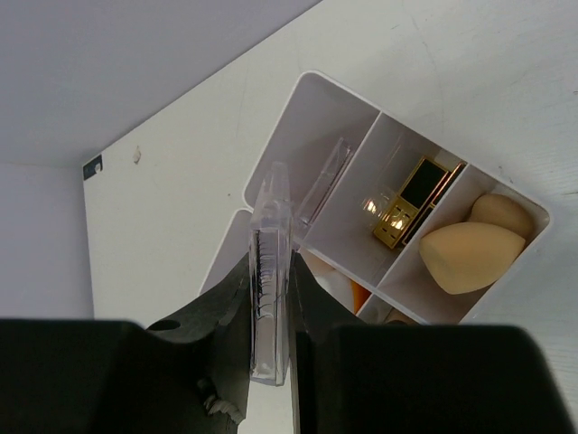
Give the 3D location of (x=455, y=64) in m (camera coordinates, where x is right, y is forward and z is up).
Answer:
(0.131, 0.276, 0.124)

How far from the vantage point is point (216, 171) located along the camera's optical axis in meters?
0.477

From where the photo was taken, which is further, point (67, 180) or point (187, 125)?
point (67, 180)

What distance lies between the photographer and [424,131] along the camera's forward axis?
0.293m

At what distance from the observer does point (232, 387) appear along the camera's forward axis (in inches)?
3.00

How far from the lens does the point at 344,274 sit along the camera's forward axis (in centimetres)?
23.1

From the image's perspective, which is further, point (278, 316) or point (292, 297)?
point (278, 316)

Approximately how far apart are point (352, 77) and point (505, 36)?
0.417 feet

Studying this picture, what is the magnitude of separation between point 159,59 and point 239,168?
0.165m

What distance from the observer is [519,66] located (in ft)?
0.813

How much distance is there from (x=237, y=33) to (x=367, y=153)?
27.8cm

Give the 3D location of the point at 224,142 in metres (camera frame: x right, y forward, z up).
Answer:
(-0.085, 0.466, 0.105)

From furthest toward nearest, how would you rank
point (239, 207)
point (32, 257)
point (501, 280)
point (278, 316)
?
point (32, 257) > point (239, 207) > point (501, 280) > point (278, 316)

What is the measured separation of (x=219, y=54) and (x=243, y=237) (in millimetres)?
286

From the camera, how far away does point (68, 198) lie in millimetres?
801

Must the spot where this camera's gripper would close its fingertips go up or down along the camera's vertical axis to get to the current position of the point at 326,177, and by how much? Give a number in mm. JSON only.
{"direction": "up", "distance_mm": 48}

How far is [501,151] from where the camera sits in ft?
0.841

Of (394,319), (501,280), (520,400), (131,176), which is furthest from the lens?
(131,176)

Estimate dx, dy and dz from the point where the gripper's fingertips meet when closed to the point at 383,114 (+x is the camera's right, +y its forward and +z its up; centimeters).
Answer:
(5.9, 4.8, 7.7)

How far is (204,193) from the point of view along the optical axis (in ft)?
1.630

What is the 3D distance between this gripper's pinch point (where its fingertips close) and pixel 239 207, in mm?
306

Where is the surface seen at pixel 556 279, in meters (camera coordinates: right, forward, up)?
(0.181, 0.236, -0.039)

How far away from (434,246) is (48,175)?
85.2 cm

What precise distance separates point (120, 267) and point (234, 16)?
0.511 m

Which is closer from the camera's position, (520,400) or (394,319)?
(520,400)

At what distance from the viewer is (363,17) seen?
0.328 meters

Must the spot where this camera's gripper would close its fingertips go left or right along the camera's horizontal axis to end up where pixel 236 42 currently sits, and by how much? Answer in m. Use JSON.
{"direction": "left", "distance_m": 0.057}
